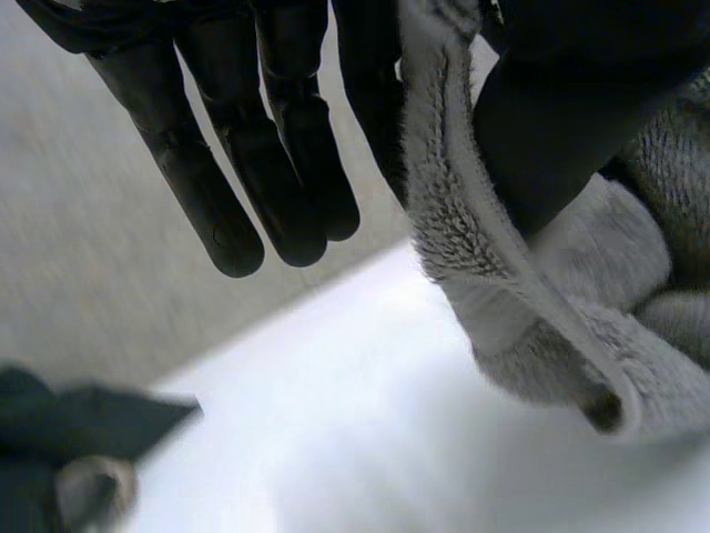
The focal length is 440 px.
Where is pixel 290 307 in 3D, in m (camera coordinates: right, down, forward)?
(-0.112, 0.062, 0.742)

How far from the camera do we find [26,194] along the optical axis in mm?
593

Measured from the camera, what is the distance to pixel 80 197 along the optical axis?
2.024 feet

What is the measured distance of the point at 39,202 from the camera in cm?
60.0

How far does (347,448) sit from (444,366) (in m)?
0.101

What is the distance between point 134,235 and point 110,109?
0.183m

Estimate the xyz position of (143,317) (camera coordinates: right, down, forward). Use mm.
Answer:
(-325, 72, 663)

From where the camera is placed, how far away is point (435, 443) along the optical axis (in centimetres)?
28.2

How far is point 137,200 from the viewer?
643 mm

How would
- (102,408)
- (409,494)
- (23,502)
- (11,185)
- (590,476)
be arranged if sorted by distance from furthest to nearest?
(11,185), (102,408), (23,502), (409,494), (590,476)

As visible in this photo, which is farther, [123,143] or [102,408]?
[123,143]

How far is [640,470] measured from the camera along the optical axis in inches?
8.18

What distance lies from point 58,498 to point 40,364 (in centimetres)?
34.4

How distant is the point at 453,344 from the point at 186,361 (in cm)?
47.9

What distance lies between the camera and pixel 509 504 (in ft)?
0.723

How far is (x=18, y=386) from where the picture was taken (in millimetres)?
559

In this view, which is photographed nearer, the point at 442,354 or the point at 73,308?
the point at 442,354
